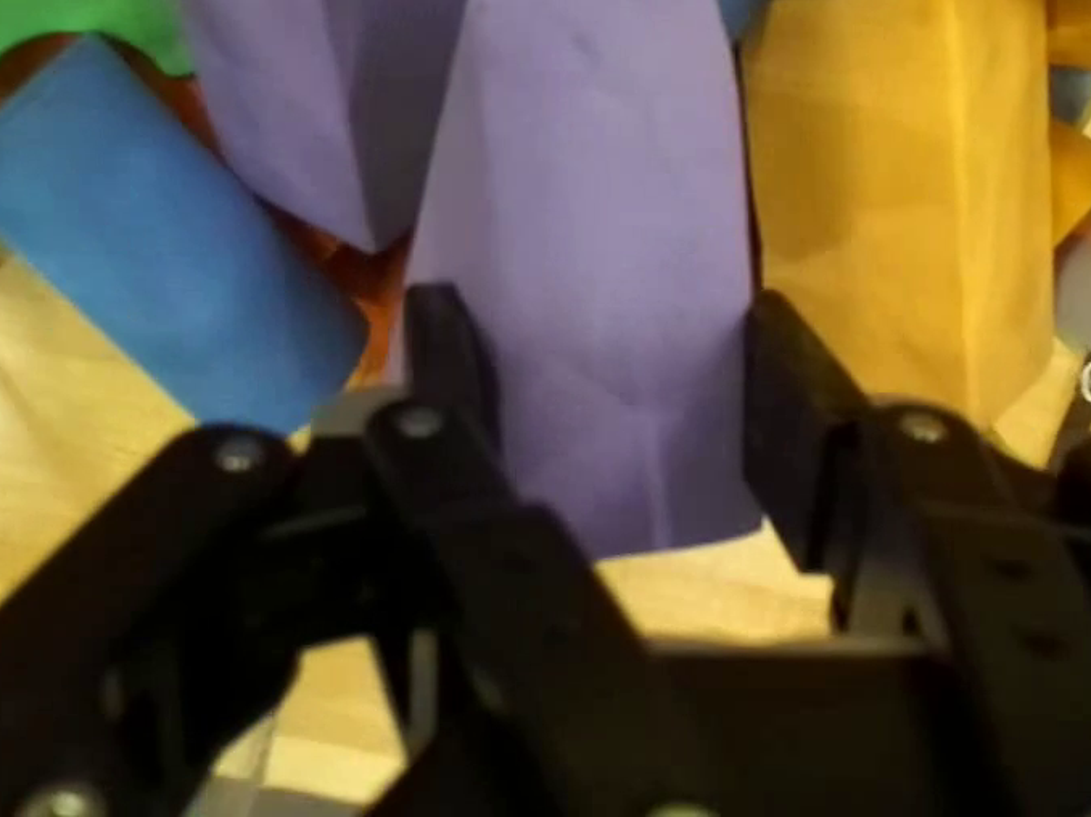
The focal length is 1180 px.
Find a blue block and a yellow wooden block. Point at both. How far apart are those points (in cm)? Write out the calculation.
Blue block: pixel (90, 184), depth ~ 20.2 cm
Yellow wooden block: pixel (898, 58), depth ~ 19.2 cm
Gap in the image plane ~ 13.5 cm
Depth gap = 20.2 - 19.2 = 1.0 cm
Distance = sqrt(gap in the image plane**2 + depth gap**2) = sqrt(13.5**2 + 1.0**2) = 13.5 cm
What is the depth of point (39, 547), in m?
0.330
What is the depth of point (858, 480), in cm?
12.6
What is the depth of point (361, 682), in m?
0.353
